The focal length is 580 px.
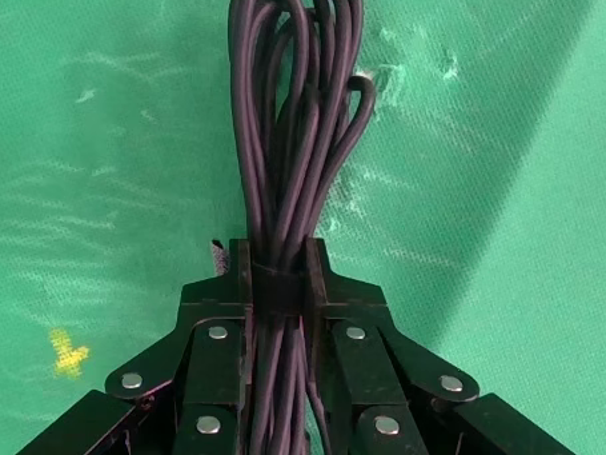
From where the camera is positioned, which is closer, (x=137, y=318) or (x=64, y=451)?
(x=64, y=451)

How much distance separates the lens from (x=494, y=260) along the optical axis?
7.73 inches

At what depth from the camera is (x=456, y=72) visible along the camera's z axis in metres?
0.185

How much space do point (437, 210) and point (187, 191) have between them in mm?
80

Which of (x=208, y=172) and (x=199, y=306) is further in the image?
(x=208, y=172)

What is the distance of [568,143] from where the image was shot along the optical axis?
19.5cm

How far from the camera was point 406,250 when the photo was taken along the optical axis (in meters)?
0.191

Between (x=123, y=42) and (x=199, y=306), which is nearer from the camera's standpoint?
(x=199, y=306)

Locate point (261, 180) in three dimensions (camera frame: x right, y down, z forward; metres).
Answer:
(-0.012, -0.012, 0.156)

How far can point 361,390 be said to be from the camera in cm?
10.1

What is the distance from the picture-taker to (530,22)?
187 millimetres

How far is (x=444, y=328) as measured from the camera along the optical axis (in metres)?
0.197

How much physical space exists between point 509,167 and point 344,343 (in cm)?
10.4

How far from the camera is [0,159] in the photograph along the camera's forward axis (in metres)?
0.165

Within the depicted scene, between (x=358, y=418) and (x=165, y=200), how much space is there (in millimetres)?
103

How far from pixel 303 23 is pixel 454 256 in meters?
0.090

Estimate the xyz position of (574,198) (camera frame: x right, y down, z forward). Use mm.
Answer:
(88, -9, 198)

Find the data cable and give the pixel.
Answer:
[292,94]
